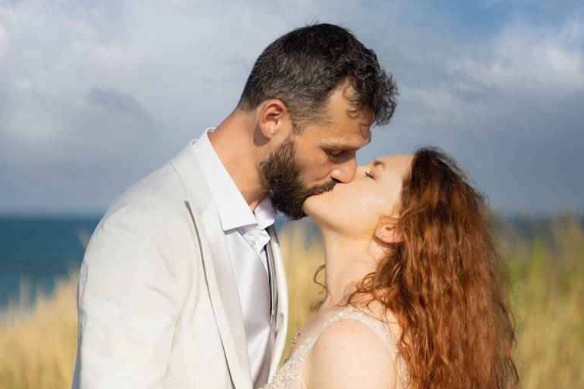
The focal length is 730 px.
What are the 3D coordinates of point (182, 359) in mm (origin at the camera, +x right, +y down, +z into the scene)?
(-364, 547, 2419)

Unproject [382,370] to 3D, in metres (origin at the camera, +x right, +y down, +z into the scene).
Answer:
(0.32, 0.62, 2.58)

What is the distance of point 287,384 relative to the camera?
274cm

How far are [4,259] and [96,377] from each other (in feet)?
169

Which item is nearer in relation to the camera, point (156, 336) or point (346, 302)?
point (156, 336)

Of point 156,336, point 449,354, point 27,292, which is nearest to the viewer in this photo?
point 156,336

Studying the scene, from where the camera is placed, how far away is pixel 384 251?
299cm

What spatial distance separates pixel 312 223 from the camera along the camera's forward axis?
8609 mm

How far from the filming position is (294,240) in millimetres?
7718

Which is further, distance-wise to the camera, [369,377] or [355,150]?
[355,150]

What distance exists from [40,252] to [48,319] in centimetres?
4913

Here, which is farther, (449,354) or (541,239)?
(541,239)

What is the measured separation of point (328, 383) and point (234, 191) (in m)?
0.82

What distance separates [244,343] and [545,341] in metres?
4.56

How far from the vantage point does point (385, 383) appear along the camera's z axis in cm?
258

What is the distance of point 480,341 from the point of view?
2.83 meters

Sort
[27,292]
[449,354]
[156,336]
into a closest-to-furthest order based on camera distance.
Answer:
[156,336], [449,354], [27,292]

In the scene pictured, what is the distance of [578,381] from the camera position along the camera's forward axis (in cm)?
624

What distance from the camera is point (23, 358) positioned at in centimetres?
704

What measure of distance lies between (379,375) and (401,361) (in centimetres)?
14

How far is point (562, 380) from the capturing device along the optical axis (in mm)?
6087

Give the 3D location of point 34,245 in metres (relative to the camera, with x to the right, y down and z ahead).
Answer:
(-20.79, 4.12, 58.83)

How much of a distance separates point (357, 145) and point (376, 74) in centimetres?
31
